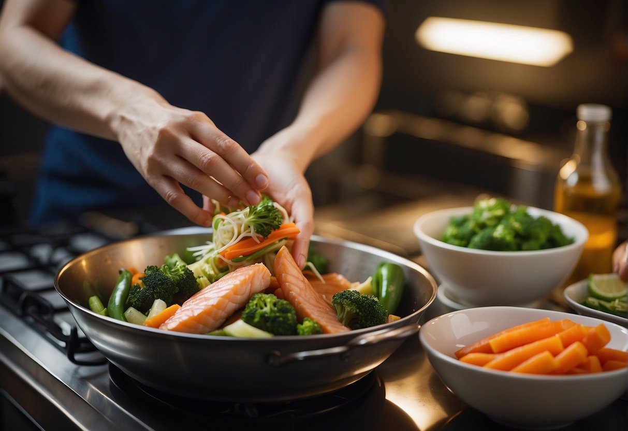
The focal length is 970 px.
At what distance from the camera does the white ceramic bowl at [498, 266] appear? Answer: 0.972 metres
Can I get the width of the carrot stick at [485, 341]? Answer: 0.014 metres
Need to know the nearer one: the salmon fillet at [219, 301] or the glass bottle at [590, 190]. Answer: The salmon fillet
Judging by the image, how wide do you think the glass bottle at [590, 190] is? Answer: 0.075 metres
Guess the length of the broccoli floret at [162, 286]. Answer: 0.063 metres
